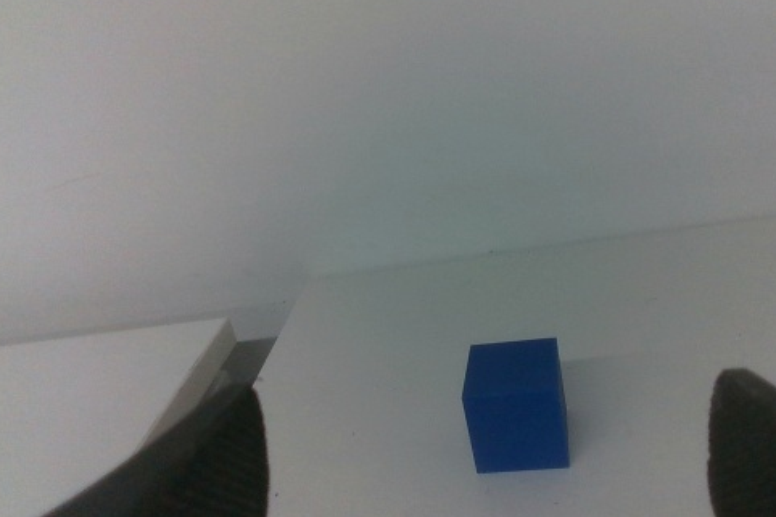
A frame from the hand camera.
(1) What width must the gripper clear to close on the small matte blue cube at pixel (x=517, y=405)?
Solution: 5.1 centimeters.
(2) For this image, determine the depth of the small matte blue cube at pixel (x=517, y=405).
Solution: 37.2 centimeters.
